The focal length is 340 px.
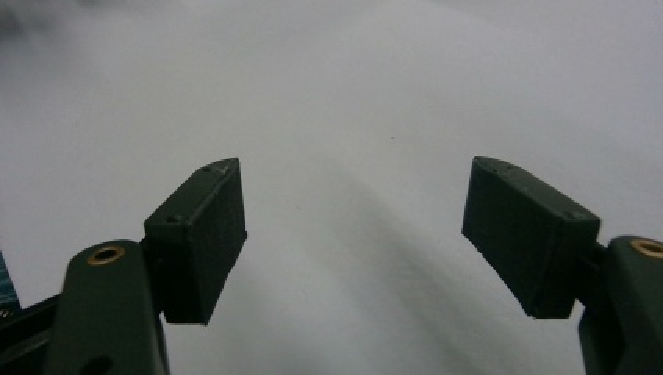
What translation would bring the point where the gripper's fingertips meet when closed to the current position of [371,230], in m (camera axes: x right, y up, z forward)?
(0.009, -0.013, 0.040)

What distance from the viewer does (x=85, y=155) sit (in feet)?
0.683

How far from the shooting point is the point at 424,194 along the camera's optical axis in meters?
0.156

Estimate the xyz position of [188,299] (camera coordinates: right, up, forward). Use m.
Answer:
(-0.031, -0.024, 0.073)

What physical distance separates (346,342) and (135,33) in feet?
0.911

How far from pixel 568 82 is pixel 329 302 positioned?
0.163m

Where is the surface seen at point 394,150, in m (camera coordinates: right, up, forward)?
(0.032, 0.018, 0.171)

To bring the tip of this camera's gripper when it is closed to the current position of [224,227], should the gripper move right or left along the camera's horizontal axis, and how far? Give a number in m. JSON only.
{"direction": "left", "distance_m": 0.036}

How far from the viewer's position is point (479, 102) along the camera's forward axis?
0.581 ft

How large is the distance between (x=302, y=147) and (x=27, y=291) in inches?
6.07

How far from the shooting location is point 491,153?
16.1 centimetres

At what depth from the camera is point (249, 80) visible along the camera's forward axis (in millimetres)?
215

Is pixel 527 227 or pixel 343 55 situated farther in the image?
pixel 343 55

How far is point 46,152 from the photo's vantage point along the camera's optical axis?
0.216m

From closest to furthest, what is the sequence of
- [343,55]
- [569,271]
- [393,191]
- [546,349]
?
[569,271] → [546,349] → [393,191] → [343,55]

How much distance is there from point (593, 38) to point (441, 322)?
177 millimetres

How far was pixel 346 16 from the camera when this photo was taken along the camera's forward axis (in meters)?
0.232

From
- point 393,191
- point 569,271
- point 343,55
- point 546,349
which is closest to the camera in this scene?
point 569,271

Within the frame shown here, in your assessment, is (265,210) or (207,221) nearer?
(207,221)

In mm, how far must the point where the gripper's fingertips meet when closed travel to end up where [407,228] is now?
46

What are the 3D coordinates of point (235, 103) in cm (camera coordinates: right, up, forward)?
(-5.8, 5.1, 20.8)

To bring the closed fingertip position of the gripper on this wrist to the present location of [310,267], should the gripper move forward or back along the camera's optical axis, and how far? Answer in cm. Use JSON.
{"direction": "forward", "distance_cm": 3.6}

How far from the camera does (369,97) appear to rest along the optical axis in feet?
0.628

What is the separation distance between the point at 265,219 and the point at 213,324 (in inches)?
1.99

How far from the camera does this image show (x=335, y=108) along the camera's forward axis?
192 mm

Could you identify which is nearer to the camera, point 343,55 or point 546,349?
point 546,349

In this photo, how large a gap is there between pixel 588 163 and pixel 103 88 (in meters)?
0.295
